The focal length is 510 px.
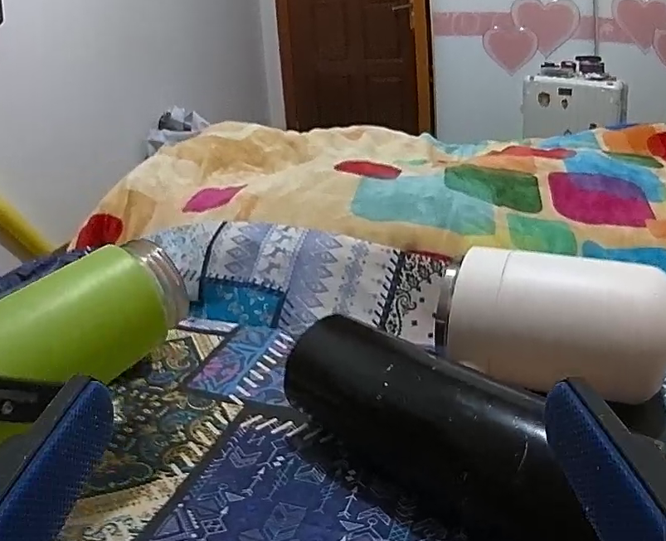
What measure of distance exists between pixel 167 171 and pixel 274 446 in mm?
677

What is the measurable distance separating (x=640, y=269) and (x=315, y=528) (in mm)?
220

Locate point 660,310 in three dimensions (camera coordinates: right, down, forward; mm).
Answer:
(173, 23, 232)

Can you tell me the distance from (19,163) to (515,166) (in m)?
1.345

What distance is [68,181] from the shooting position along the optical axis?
1.511 meters

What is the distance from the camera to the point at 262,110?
9.244 ft

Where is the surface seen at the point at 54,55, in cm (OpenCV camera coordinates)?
(-89.4, -67.5, 136.2)

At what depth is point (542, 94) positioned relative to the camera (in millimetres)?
1555

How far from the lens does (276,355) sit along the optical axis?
0.366 meters

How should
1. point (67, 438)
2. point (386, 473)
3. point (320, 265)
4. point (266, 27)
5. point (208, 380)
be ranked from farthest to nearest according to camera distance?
point (266, 27) > point (320, 265) > point (208, 380) > point (386, 473) > point (67, 438)

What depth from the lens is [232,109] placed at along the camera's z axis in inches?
97.84

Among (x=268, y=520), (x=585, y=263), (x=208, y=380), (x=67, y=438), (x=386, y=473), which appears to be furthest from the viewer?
(x=208, y=380)

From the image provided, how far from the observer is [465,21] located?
1.856 meters

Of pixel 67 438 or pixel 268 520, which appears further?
pixel 268 520

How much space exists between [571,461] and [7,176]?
1.569m

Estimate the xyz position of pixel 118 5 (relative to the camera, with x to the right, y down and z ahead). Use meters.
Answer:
(-0.798, -0.973, 1.597)

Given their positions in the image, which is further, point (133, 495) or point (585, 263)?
point (585, 263)

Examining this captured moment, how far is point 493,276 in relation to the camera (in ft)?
0.911

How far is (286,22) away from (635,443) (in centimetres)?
296.3

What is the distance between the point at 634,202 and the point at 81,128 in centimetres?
160.7

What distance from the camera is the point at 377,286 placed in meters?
0.562

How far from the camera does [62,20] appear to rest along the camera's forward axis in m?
1.361

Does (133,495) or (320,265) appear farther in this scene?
(320,265)
